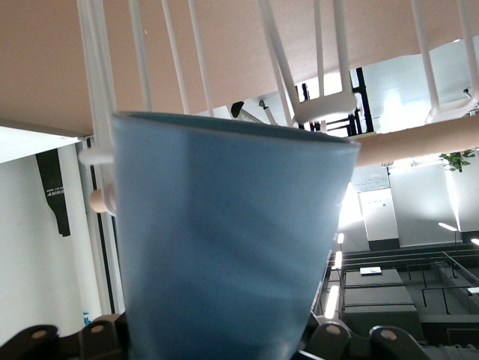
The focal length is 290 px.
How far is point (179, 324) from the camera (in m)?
0.090
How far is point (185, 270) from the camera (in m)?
0.083
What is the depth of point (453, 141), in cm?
11.5
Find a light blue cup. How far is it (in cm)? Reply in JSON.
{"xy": [228, 204], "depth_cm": 7.5}
